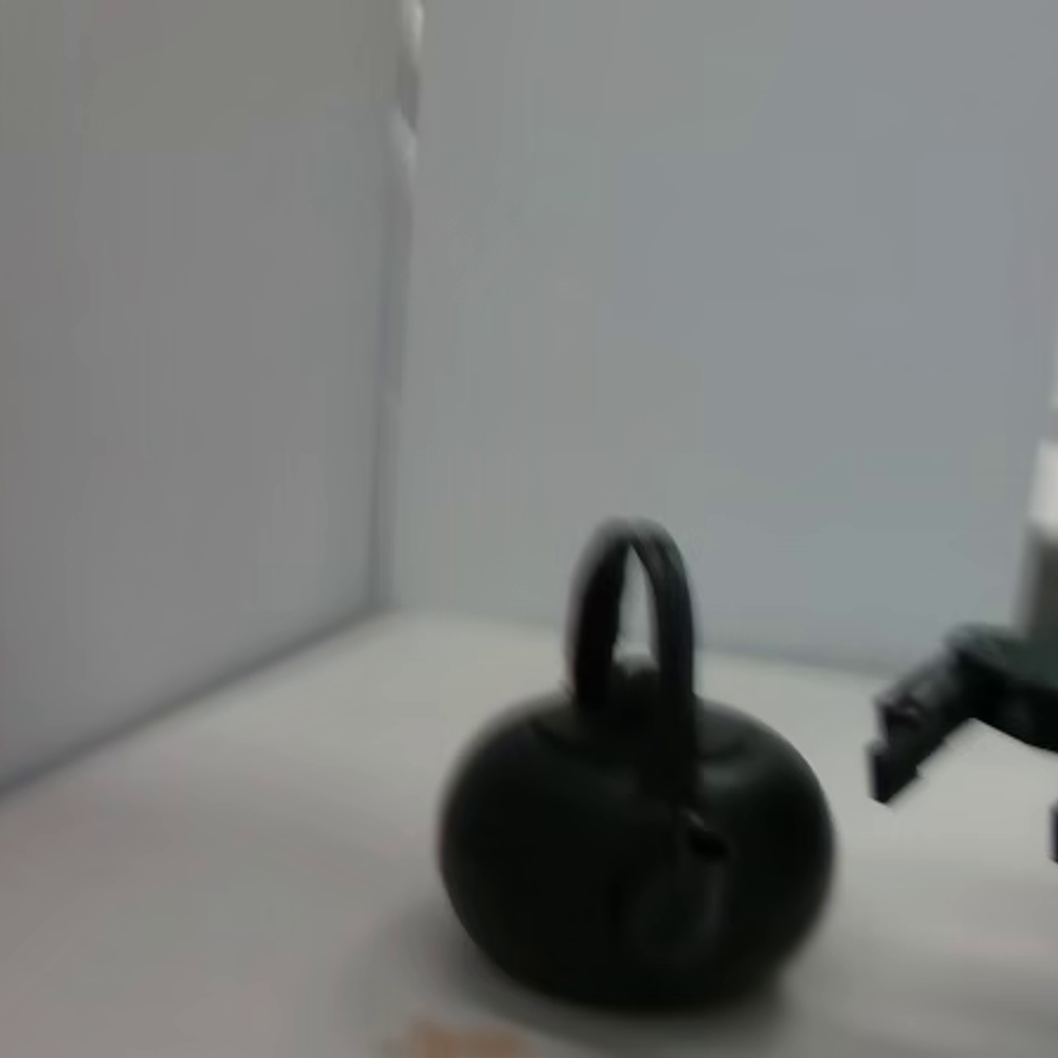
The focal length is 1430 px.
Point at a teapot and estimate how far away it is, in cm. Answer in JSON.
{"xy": [638, 863], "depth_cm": 42.7}
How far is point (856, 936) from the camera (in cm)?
52.5
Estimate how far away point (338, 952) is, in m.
0.503
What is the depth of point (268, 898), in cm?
54.4
